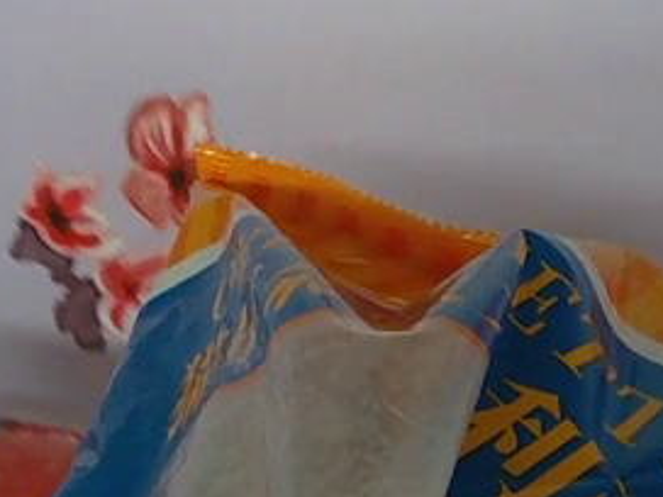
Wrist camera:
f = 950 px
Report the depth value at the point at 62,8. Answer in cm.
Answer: About 37.6 centimeters.
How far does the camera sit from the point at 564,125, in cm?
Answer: About 35.6 centimeters.
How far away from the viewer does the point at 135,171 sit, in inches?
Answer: About 16.0 inches.
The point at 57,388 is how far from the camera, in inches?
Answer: About 18.9 inches.
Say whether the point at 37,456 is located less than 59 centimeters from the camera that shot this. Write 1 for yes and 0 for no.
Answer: 1
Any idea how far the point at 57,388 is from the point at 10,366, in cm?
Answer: About 2.7 centimeters.
